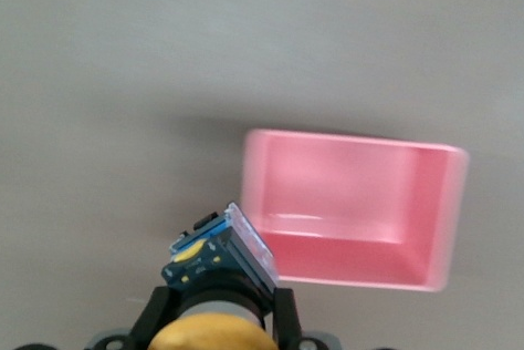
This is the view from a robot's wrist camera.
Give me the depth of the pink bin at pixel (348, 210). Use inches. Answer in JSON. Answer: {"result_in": 14.7}
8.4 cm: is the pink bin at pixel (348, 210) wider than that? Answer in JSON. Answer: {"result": true}
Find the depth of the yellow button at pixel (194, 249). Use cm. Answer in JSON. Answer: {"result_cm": 15.7}
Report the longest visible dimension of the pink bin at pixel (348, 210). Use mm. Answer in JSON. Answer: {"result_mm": 189}
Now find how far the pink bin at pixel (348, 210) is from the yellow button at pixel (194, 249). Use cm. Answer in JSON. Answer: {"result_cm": 24.0}
